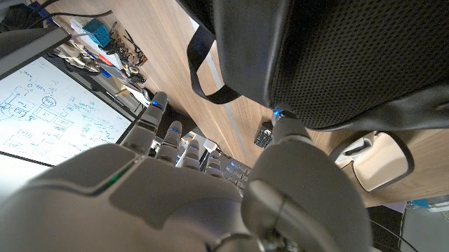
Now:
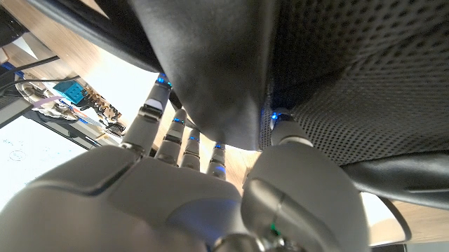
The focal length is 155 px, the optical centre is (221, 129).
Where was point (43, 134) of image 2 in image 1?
[69, 84]
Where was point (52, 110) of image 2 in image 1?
[77, 59]
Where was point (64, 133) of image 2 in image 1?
[87, 85]
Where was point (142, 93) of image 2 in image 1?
[171, 27]
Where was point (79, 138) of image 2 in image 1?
[100, 93]
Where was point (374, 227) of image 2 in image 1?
[379, 172]
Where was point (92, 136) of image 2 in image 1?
[112, 92]
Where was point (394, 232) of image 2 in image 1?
[399, 170]
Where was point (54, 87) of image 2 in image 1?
[83, 28]
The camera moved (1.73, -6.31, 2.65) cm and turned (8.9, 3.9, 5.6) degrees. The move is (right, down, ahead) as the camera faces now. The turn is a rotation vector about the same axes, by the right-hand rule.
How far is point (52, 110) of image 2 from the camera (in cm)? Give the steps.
Same point in image 1: (77, 59)
Lens distortion: small, but non-square pixels can throw off triangulation
Depth by eye: about 107.6 cm
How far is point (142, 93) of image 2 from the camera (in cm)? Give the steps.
Same point in image 1: (171, 27)
Lens distortion: small, but non-square pixels can throw off triangulation
Depth by eye: about 30.6 cm
